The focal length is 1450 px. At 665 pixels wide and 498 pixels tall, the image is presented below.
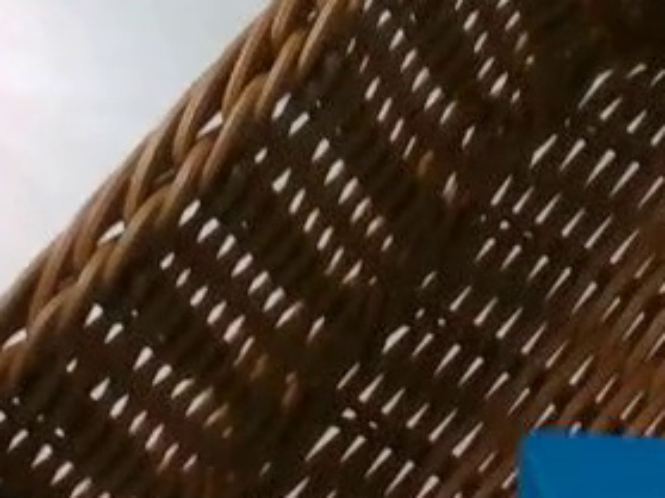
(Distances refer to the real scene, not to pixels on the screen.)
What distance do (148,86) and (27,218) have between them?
59mm

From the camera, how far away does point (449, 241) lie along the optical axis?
34.7 centimetres

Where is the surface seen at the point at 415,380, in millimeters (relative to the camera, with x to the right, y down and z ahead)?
(19, 30, 336)

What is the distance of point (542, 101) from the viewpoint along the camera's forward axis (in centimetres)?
35.4

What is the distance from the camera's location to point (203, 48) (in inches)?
18.75

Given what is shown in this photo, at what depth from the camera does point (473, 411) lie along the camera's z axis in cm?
33.1

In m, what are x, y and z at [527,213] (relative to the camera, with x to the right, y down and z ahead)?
(0.047, -0.009, 0.351)

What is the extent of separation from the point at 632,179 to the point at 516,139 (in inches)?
1.16

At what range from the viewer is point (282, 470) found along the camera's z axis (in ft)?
1.088

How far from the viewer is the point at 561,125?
36.0 cm

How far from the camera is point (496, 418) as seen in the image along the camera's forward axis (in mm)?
329

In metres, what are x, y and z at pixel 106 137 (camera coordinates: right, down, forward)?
(-0.073, -0.036, 0.467)

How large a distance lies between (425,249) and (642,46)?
0.252 ft

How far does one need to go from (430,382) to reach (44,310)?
0.112 meters

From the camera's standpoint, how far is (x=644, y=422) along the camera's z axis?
323 mm

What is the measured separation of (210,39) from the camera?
477 mm

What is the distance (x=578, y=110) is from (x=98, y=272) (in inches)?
5.92
